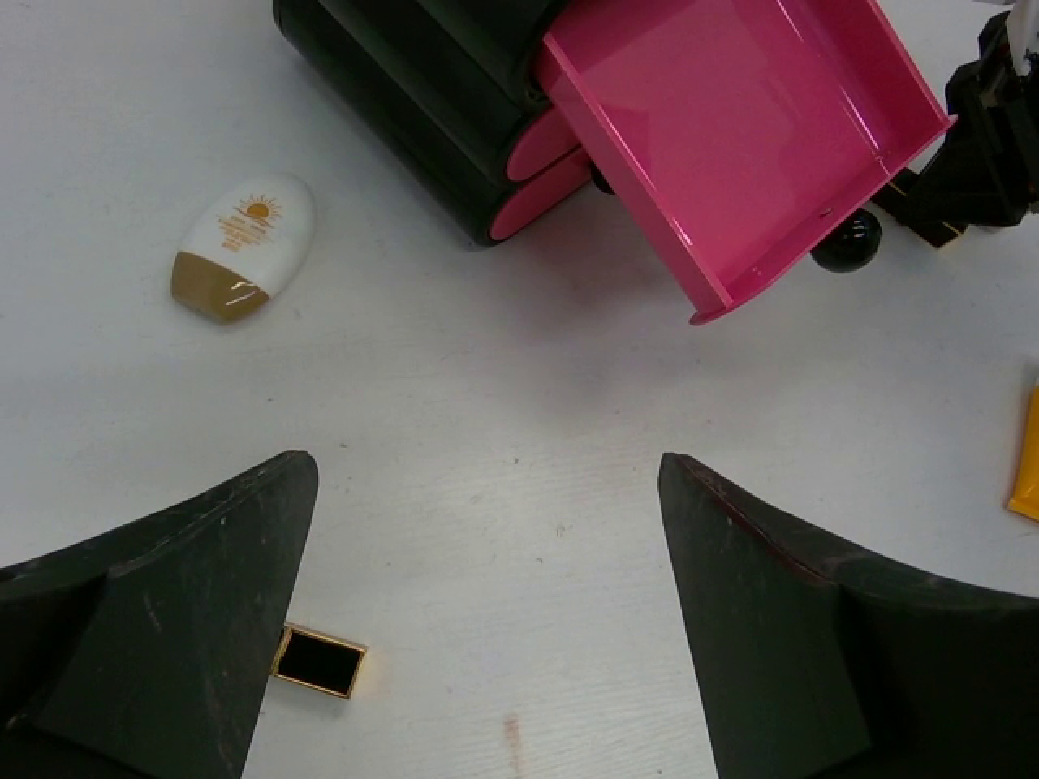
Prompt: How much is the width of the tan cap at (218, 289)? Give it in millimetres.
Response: About 26 mm.

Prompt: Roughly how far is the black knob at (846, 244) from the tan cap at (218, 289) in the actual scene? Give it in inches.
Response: About 12.4 in.

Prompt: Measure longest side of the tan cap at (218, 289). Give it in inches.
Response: About 1.9 in.

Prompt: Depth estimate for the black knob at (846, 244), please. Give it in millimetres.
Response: About 288 mm.

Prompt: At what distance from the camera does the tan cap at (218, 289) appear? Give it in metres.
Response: About 0.339 m.

